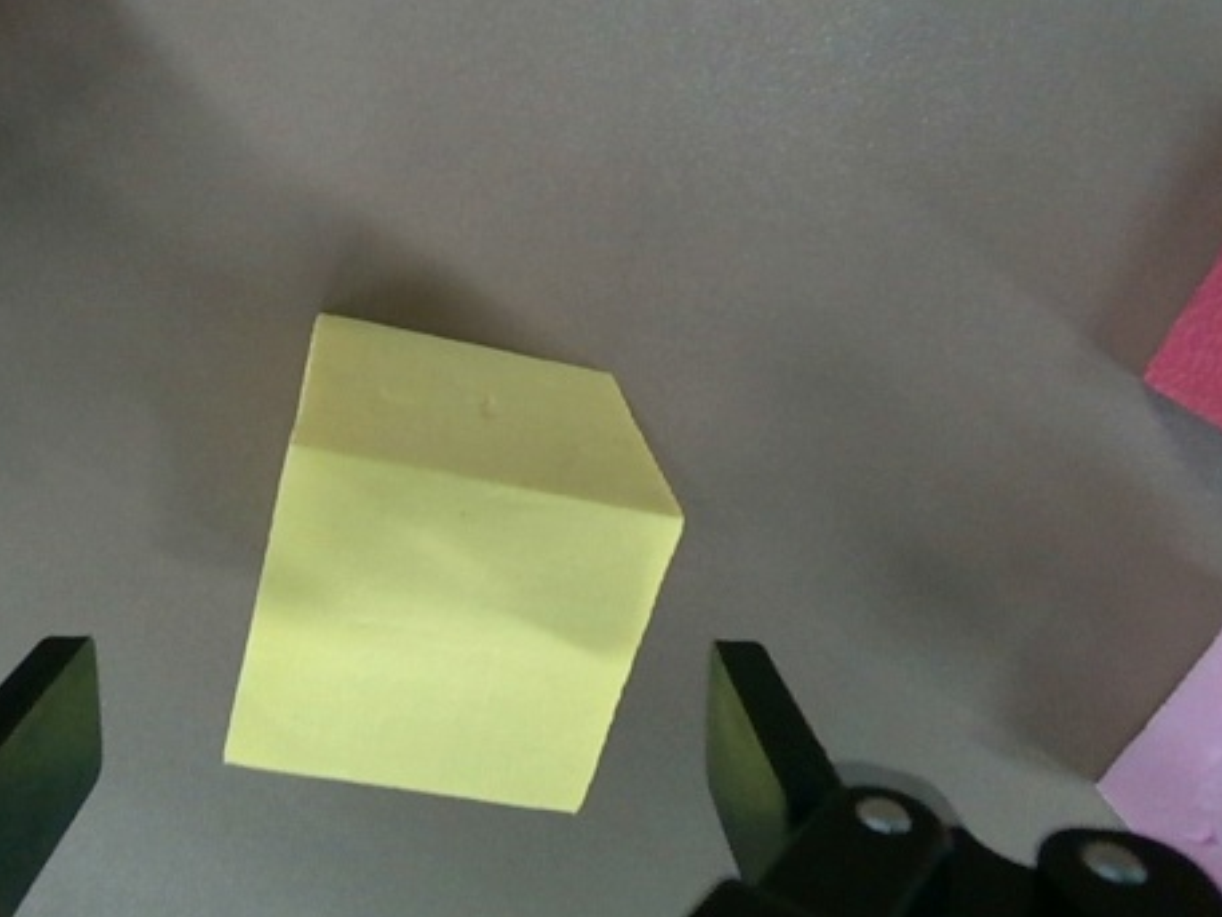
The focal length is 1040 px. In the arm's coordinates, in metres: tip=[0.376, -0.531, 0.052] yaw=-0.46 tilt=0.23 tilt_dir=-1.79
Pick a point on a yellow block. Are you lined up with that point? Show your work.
Yellow block: at (455, 568)
Spot straight below the gripper: (403, 699)
Error right in the image ≈ 0.009 m
Error up in the image ≈ 0.027 m
Image right, in the arm's axes = (cos(yaw), sin(yaw)) = (cos(-0.46), sin(-0.46)) = (0.896, -0.444)
Image up, in the arm's axes = (-sin(yaw), cos(yaw)) = (0.444, 0.896)
Move = error right × image right + error up × image up = 0.009 × (0.896, -0.444) + 0.027 × (0.444, 0.896) = (0.020, 0.020) m
New position = tip + move = (0.376, -0.531) + (0.020, 0.020) = (0.396, -0.511) m
Distance to move = √(0.020² + 0.020²) = 0.028 m
Lined up (within 0.02 m)? 0.028 ≥ 0.02, so no
